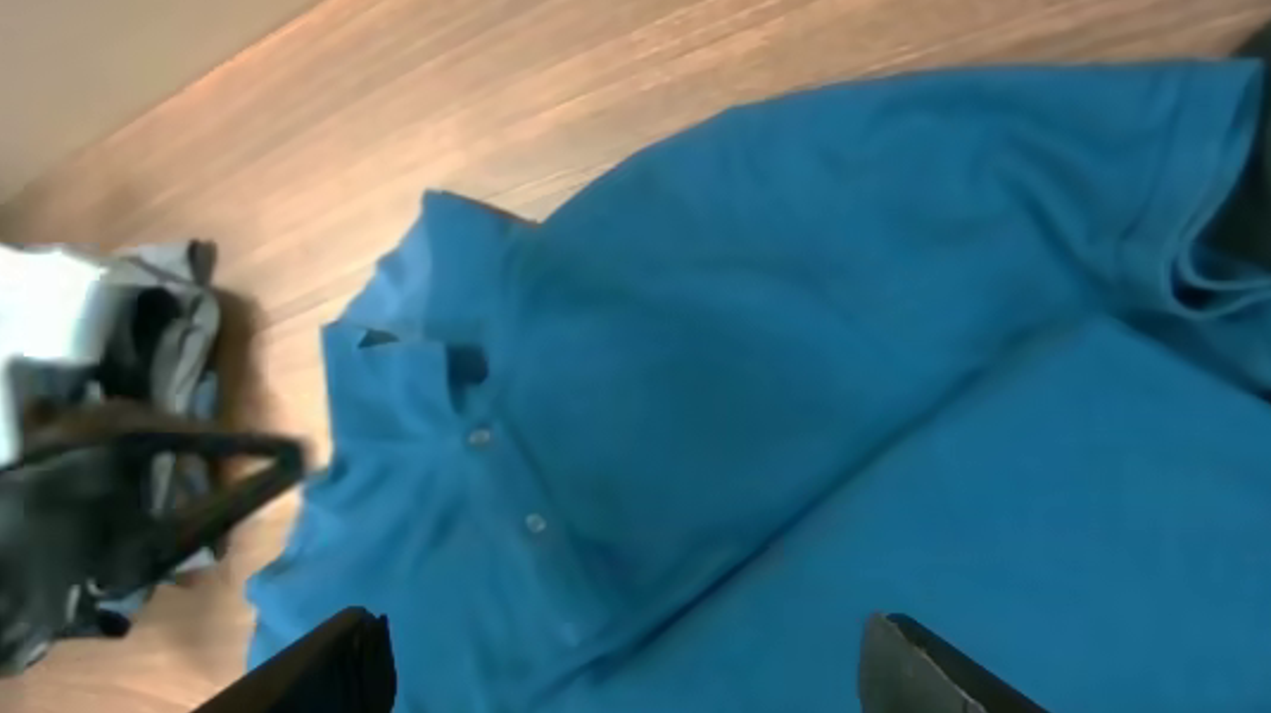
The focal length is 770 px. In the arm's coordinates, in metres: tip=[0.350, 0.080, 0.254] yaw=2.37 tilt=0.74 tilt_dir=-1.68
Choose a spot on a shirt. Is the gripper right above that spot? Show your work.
Shirt: at (825, 345)
Spot straight below the gripper: (935, 522)
Error right in the picture ~ -0.044 m
Error up in the picture ~ 0.077 m
Picture right, in the arm's axes = (cos(yaw), sin(yaw)) = (cos(2.37), sin(2.37)) = (-0.717, 0.697)
Picture up, in the arm's axes = (-sin(yaw), cos(yaw)) = (-0.697, -0.717)
Move = error right * picture right + error up * picture up = -0.044 * (-0.717, 0.697) + 0.077 * (-0.697, -0.717) = (-0.022, -0.086) m
Target = tip + move = (0.350, 0.080) + (-0.022, -0.086) = (0.328, -0.006) m
Distance to move = sqrt((-0.022)**2 + (-0.086)**2) = 0.089 m
Lined up (within 0.02 m)? 0.089 >= 0.02, so no
